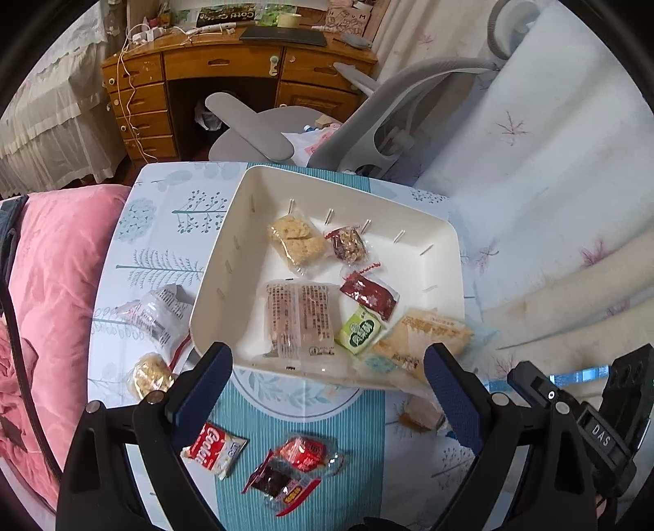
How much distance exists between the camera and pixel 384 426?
303 millimetres

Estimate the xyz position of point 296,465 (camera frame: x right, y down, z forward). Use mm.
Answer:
(-34, 225, 239)

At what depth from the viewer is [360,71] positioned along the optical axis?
681 millimetres

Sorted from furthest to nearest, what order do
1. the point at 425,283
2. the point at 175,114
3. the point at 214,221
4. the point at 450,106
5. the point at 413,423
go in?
the point at 175,114 → the point at 450,106 → the point at 425,283 → the point at 214,221 → the point at 413,423

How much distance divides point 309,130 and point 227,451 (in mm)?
863

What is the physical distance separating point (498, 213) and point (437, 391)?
0.444 meters

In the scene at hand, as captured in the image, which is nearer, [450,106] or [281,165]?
[281,165]

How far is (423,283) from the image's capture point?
0.400 metres

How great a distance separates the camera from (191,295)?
308 mm

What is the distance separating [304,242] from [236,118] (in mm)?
299

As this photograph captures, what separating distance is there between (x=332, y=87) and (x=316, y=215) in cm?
78.0

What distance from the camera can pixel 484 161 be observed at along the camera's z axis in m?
0.376

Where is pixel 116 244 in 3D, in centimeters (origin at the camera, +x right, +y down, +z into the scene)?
(-33.6, -5.2, 30.1)

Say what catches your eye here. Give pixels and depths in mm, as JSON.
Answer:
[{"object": "tabletop", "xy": [163, 229], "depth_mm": 330}, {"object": "green candy", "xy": [359, 330], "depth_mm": 329}]

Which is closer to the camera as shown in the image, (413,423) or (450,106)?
(413,423)

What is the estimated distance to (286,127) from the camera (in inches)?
29.68

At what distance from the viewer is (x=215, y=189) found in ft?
1.235

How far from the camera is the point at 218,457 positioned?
0.227 meters
